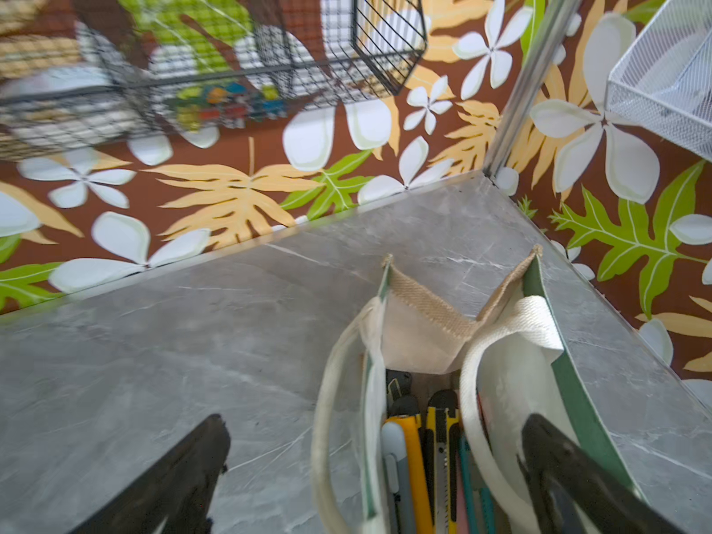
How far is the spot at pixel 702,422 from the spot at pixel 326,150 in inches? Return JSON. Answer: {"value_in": 26.2}
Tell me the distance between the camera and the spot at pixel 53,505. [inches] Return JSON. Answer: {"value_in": 13.5}
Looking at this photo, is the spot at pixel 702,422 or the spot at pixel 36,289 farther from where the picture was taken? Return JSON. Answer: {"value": "spot at pixel 36,289"}
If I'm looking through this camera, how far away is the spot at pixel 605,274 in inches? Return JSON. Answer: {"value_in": 21.0}
